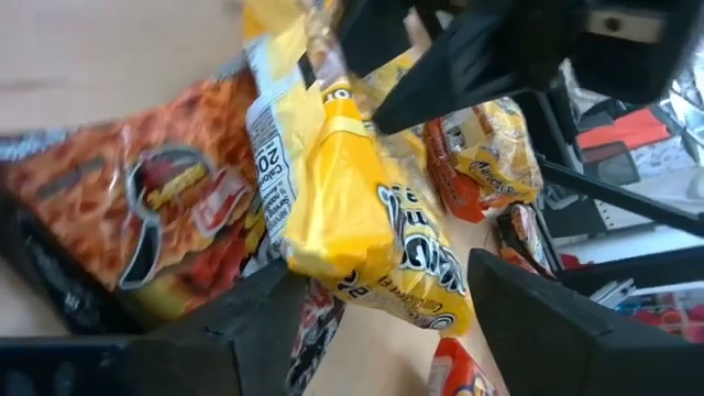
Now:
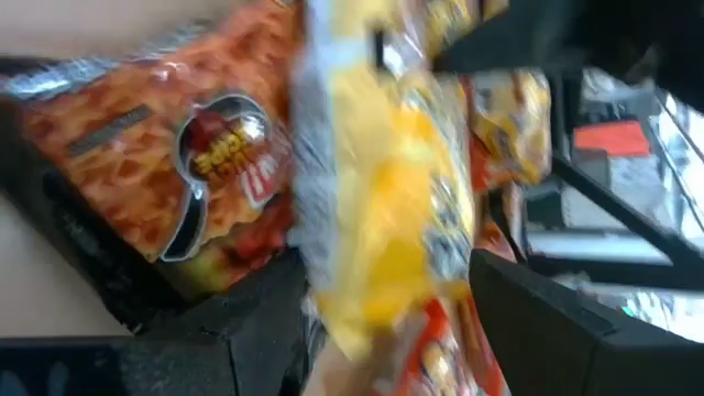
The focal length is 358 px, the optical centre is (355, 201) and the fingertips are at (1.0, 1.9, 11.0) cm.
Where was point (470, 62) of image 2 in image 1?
[400, 120]
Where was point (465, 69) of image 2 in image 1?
[398, 128]
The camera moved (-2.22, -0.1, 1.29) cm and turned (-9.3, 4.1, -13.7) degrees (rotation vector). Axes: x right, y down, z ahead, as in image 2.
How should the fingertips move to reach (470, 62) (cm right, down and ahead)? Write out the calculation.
In image 1: (400, 120)
Lens distortion: small
With the camera's turn undone = (400, 120) rotated by (9.3, -4.1, 13.7) degrees = (402, 68)
Shift in x = 402 - 470 = -68 px
Pixels from centre = 402 - 355 = 47 px
Depth = (focal length × move right - pixels from centre × move ahead) / shift = (358 × (-2.22) - 47 × 1.29) / (-68) = (-794.76 - 60.63) / (-68) = -855.39 / (-68) = 12.6 cm
Right of the camera = (x - centre x) × depth / focal length = (470 - 355) × 12.6 / 358 = 4.0 cm
Down from the camera = (y - centre y) × depth / focal length = (62 - 201) × 12.6 / 358 = -4.9 cm
From the fingertips = (right, down, depth) - fingertips = (4.0, -4.9, 12.6) - (1.0, 1.9, 11.0) = (3.0, -6.8, 1.6) cm
Is that point where the fingertips would close? no
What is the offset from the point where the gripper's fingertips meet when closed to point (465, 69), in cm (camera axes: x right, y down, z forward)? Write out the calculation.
In image 1: (398, 128)
Lens distortion: small
With the camera's turn undone = (398, 128) rotated by (9.3, -4.1, 13.7) degrees = (397, 76)
Shift in x = 397 - 465 = -68 px
Pixels from centre = 397 - 355 = 42 px
Depth = (focal length × move right - pixels from centre × move ahead) / shift = (358 × (-2.22) - 42 × 1.29) / (-68) = (-794.76 - 54.18) / (-68) = -848.94 / (-68) = 12.5 cm
Right of the camera = (x - centre x) × depth / focal length = (465 - 355) × 12.5 / 358 = 3.8 cm
Down from the camera = (y - centre y) × depth / focal length = (69 - 201) × 12.5 / 358 = -4.6 cm
From the fingertips = (right, down, depth) - fingertips = (3.8, -4.6, 12.5) - (1.0, 1.9, 11.0) = (2.8, -6.5, 1.5) cm
Is that point where the fingertips would close? no
